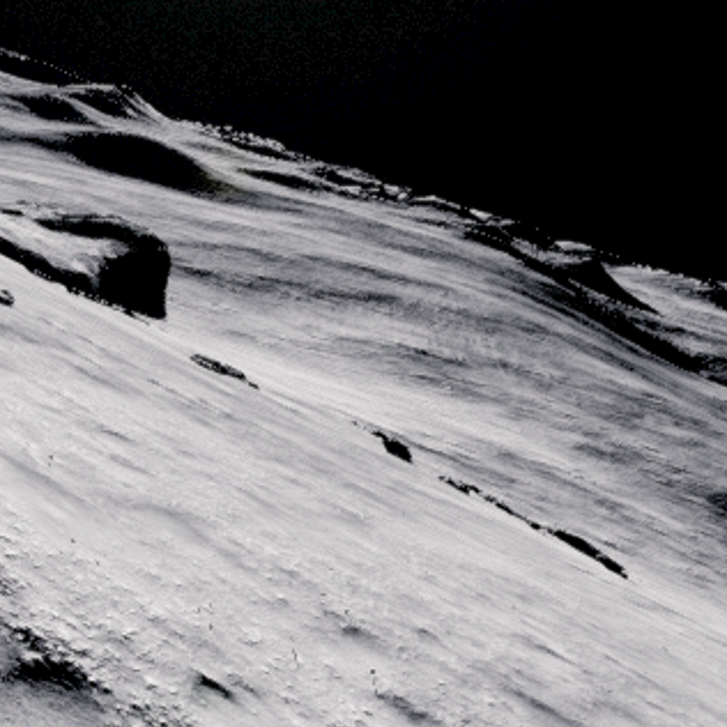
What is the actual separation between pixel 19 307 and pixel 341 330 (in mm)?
50749

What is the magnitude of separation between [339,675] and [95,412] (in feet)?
17.7

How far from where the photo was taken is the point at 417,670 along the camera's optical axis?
787 cm

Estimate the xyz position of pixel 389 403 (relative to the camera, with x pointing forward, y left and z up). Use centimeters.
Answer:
(4011, -105, -203)

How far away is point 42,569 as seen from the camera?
5.05 meters

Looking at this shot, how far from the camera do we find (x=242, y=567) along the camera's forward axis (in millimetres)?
7800

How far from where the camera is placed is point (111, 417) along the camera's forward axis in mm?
10507

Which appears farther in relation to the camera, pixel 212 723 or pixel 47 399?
pixel 47 399

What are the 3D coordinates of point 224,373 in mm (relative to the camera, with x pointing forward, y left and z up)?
(21914, 4294, -308)

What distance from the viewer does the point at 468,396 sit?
54394mm

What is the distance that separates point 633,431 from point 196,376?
49539 millimetres

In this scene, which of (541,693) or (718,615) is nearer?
(541,693)

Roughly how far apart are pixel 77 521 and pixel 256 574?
7.10 ft

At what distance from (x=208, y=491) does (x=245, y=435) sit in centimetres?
449

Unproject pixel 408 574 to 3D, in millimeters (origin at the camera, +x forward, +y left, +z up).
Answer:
(10899, -509, -2907)

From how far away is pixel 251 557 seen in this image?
816cm

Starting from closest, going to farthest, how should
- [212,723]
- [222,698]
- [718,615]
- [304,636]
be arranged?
1. [212,723]
2. [222,698]
3. [304,636]
4. [718,615]

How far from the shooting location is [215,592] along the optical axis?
693 centimetres

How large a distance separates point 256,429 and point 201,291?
51112mm

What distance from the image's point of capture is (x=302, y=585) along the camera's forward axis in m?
8.23

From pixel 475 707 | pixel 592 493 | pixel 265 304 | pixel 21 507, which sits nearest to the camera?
pixel 21 507

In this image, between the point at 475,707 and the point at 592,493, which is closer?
the point at 475,707

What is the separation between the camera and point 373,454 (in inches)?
813
